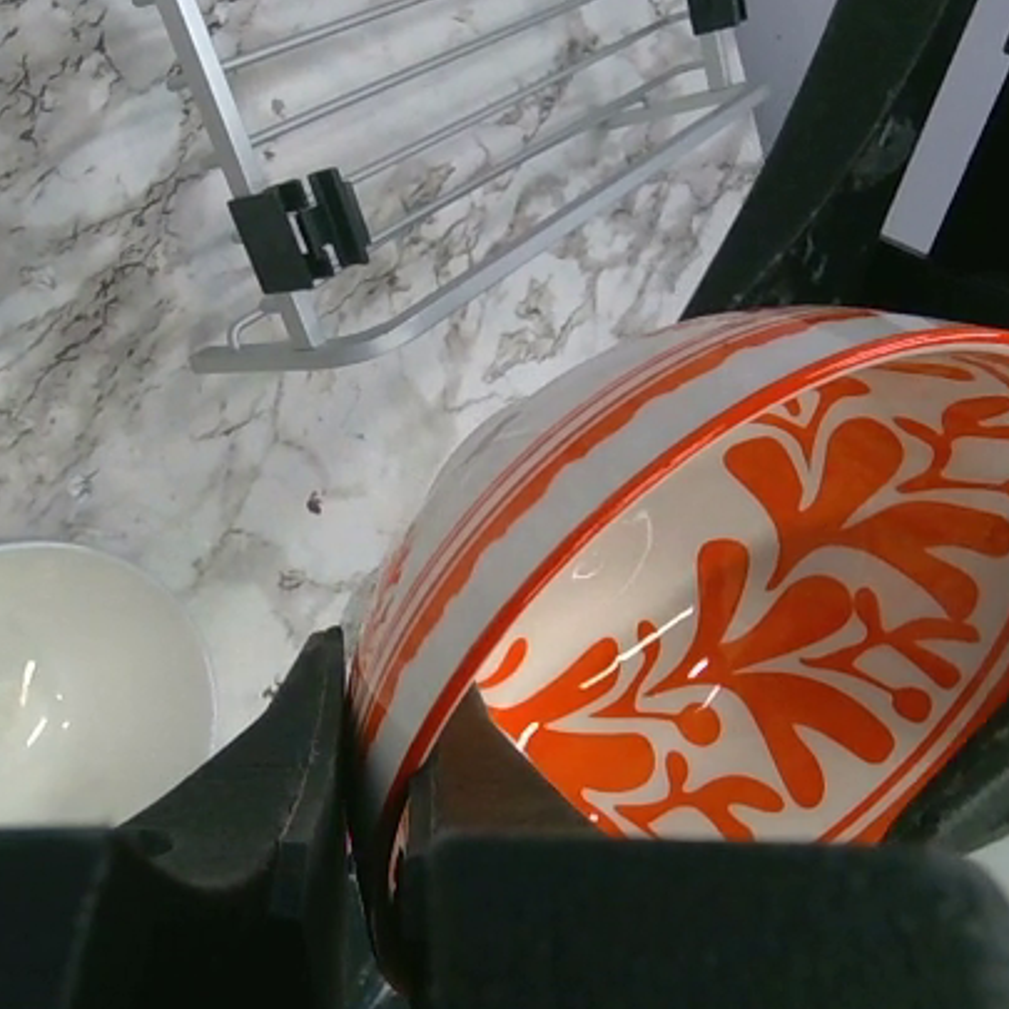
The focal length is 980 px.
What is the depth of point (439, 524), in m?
0.115
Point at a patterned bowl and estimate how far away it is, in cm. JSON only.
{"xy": [741, 571], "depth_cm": 16.8}
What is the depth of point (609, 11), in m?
0.522
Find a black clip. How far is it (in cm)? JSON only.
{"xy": [297, 235], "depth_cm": 28.9}
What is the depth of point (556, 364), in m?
0.524
